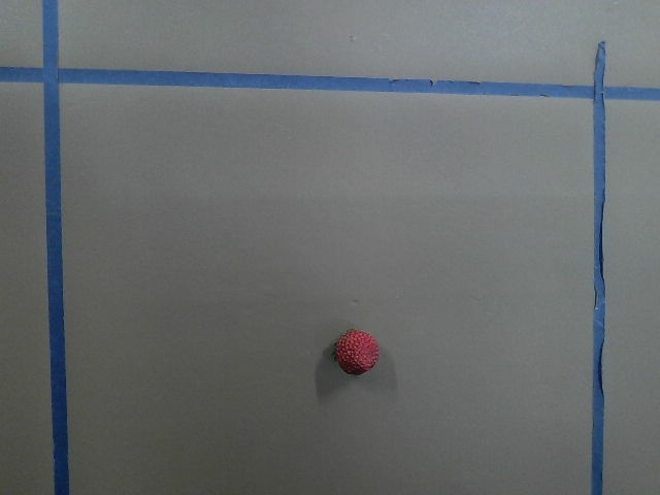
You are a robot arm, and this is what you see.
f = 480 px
The width of the strawberry located at x=356, y=348 is 3.0 cm.
Seen from the camera, the strawberry located at x=356, y=348 lies at a depth of 32.3 cm.
